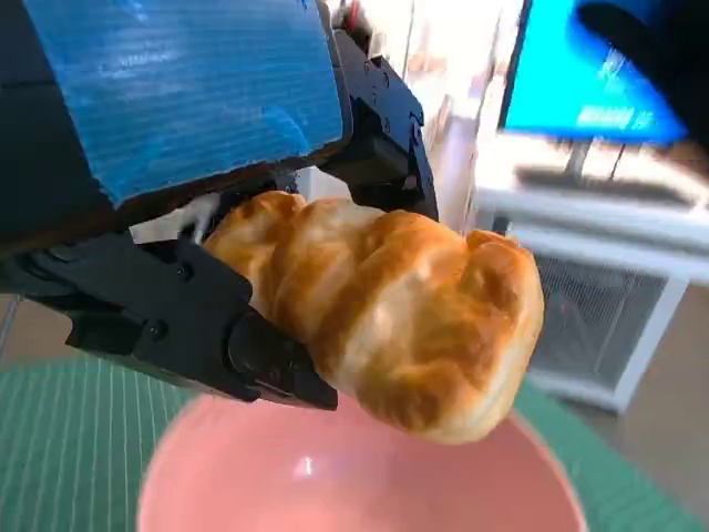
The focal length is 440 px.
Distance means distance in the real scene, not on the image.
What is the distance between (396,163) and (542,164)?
120.8cm

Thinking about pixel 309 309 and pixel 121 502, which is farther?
pixel 121 502

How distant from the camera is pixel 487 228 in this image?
3.416ft

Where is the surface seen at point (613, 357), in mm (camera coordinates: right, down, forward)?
(688, 234, 1139)

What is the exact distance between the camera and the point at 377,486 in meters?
0.27

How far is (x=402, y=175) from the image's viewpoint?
13.8 cm

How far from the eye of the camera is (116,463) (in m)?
0.29

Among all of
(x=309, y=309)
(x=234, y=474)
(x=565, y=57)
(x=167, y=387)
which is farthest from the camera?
(x=565, y=57)

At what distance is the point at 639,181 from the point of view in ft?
3.65

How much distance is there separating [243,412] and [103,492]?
11.8cm

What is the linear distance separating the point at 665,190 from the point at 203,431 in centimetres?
123.3

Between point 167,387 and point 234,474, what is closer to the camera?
point 234,474

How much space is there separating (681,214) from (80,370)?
111.7 cm

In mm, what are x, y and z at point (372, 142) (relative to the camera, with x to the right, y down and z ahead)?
(5, -35, 121)

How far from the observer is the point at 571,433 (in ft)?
1.22

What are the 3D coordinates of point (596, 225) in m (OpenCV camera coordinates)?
(0.547, -0.097, 0.969)

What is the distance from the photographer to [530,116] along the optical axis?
97.2 centimetres

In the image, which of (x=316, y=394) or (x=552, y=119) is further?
(x=552, y=119)

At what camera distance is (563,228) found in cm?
100.4

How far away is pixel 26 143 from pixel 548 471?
242 mm

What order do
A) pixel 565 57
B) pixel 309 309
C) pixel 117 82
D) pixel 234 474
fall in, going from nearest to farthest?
pixel 117 82 < pixel 309 309 < pixel 234 474 < pixel 565 57

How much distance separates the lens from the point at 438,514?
0.25 meters
